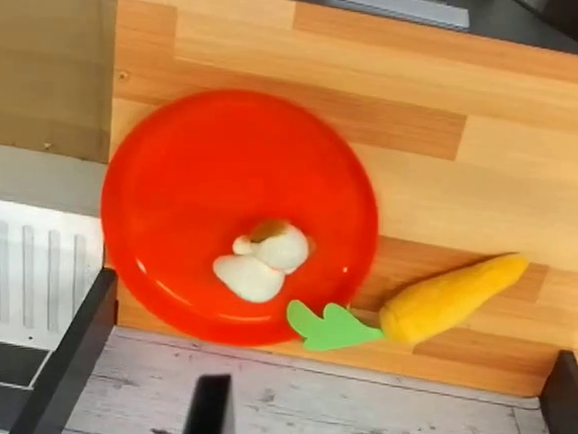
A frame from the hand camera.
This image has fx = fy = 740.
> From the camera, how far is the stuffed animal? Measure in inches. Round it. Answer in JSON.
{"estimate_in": 19}
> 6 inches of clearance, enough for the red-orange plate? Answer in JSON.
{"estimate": false}
